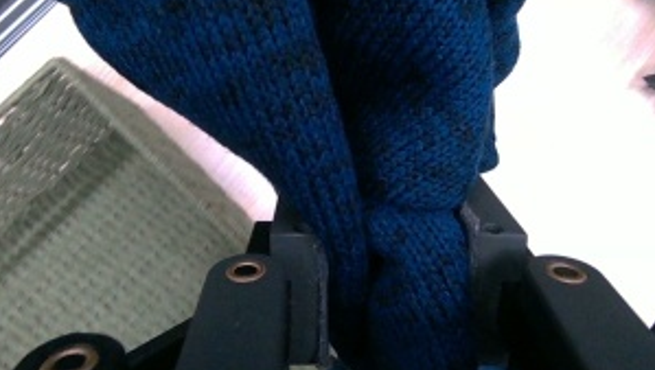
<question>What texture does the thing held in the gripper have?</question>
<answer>Knitted, with dark flecks</answer>
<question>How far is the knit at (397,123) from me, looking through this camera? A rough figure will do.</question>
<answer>74mm</answer>
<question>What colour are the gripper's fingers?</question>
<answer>Black</answer>
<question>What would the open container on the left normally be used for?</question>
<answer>It's normally used for holding or storing small items.</answer>
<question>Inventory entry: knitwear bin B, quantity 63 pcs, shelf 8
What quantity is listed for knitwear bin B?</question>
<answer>63 pcs</answer>
